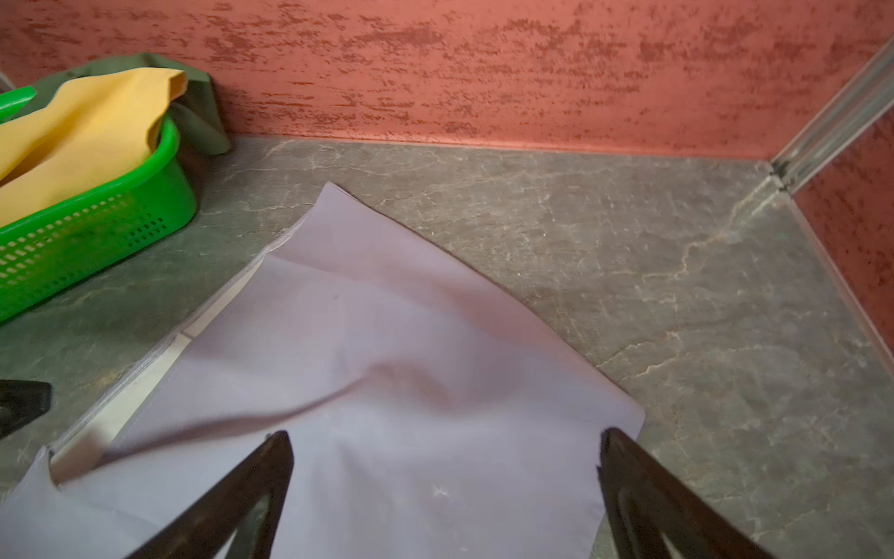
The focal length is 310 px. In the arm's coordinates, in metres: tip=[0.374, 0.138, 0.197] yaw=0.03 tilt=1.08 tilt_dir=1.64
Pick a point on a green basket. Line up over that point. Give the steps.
Green basket: pixel (79, 235)
Going straight down, the gripper lands at: (458, 489)
Gap right in the image ≈ -0.375 m
Gap up in the image ≈ 0.193 m
Image right, in the arm's axes = (cos(yaw), sin(yaw)) = (cos(0.03), sin(0.03)) = (1.000, 0.030)
Image up, in the arm's axes = (-sin(yaw), cos(yaw)) = (-0.030, 1.000)
Move = gap right × image right + gap up × image up = -0.375 × (1.000, 0.030) + 0.193 × (-0.030, 1.000) = (-0.381, 0.182) m
New position = tip + move = (0.374, 0.138) + (-0.381, 0.182) = (-0.007, 0.320) m
Distance to move = √((-0.381)² + 0.182²) = 0.422 m
Already lined up (within 0.02 m)? 0.422 ≥ 0.02, so no
